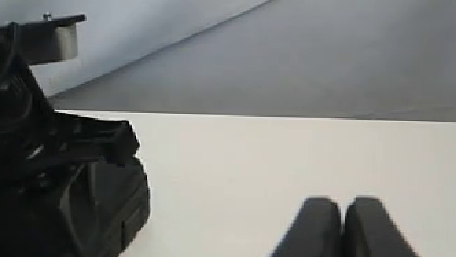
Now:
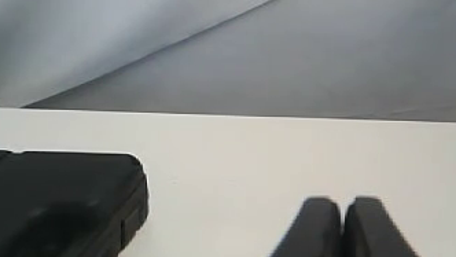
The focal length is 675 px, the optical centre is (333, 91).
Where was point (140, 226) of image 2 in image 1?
[141, 226]
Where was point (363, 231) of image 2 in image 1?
on the gripper
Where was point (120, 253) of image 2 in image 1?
[120, 254]
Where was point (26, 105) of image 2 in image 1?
hidden
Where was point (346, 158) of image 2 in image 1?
[346, 158]
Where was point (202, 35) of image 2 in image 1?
[202, 34]
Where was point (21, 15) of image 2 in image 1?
[21, 15]
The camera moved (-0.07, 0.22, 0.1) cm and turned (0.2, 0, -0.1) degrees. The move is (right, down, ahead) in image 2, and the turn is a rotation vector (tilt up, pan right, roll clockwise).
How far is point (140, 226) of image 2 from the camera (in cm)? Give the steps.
Match in image 1: (141, 226)
Lens distortion: small
Without the rotation = (141, 226) rotated by (-0.2, 0, 0.1) degrees = (141, 228)
Shift in y = 228 - 226 = 2 px, too small to triangulate
Estimated depth ≈ 54.1 cm
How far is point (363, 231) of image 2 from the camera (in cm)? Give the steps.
Match in image 1: it moves with the camera, so can't triangulate
Estimated depth ≈ 10.1 cm
